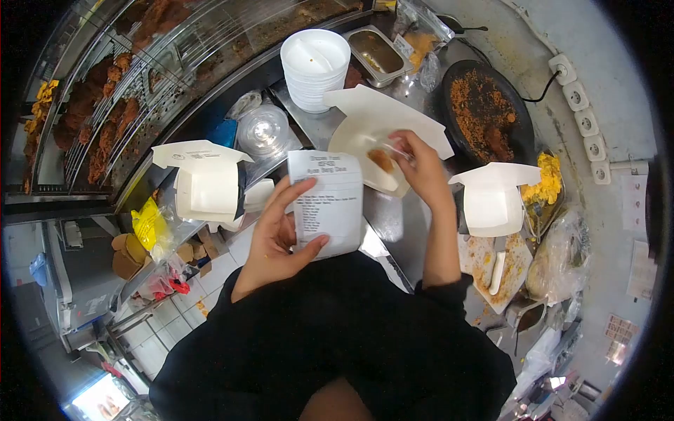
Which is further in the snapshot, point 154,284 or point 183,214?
point 154,284

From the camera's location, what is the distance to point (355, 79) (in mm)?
500

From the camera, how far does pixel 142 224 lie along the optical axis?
44.1 cm

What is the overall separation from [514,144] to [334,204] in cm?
59.9

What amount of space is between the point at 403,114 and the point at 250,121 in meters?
0.363

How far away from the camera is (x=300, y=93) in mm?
399

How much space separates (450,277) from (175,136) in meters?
0.640

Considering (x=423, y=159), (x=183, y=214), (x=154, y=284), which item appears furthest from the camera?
(x=154, y=284)

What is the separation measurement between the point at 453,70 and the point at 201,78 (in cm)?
63.5

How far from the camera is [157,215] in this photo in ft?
1.502

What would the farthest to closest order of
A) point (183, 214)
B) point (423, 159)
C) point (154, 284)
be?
point (154, 284), point (183, 214), point (423, 159)

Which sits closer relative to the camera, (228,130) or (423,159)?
(423,159)

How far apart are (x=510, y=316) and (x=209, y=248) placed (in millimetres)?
1386

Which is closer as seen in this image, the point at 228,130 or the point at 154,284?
the point at 228,130

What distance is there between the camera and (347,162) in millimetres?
231

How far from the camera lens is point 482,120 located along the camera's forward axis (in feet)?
1.512

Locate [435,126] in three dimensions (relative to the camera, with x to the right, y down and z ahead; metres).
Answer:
(0.180, -0.148, 0.334)

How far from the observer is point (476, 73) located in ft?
1.443

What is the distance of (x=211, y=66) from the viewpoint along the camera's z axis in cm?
35.7

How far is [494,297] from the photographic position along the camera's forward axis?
0.502 metres

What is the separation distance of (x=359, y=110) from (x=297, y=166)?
0.835 feet

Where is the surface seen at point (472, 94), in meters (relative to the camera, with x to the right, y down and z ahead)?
(0.389, -0.325, 0.455)

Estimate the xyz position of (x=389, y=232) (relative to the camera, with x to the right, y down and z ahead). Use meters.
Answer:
(0.130, 0.055, 0.502)
